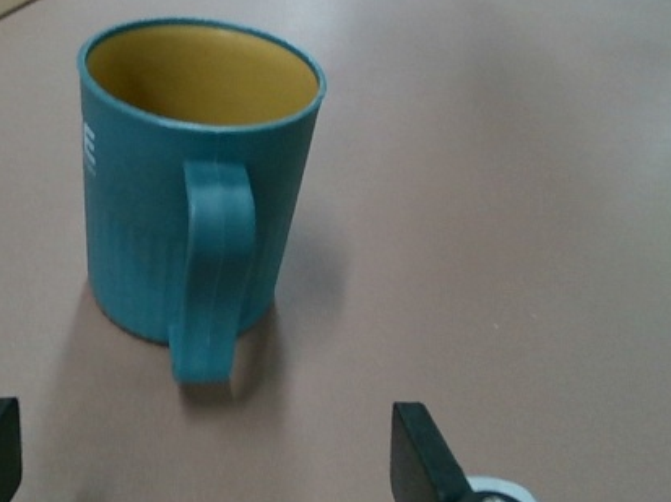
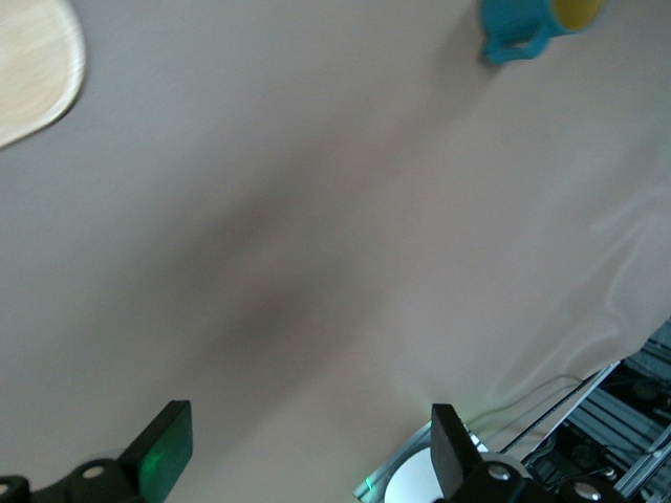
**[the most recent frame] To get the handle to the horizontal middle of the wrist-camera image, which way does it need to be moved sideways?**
Left

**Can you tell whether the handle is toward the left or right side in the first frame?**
Left

